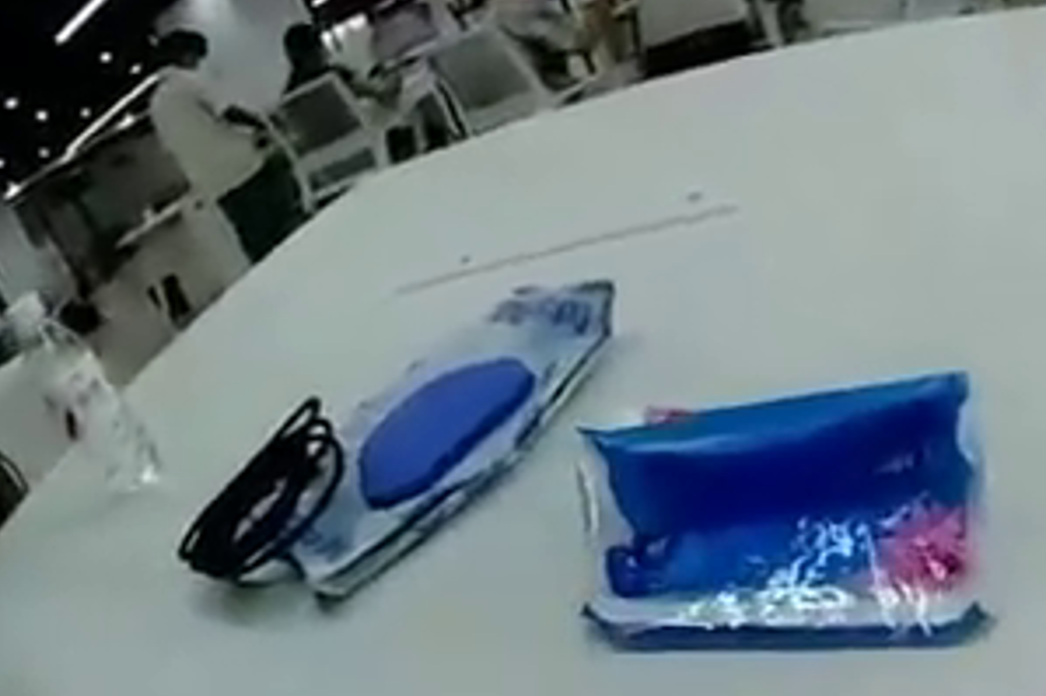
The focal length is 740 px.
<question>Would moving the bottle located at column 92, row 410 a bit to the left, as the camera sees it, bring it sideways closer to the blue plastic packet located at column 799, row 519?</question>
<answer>no</answer>
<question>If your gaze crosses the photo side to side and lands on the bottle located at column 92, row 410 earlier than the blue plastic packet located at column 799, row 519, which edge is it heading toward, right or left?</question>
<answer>right</answer>
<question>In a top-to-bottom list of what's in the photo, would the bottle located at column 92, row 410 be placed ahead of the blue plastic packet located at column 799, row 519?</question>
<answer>yes</answer>
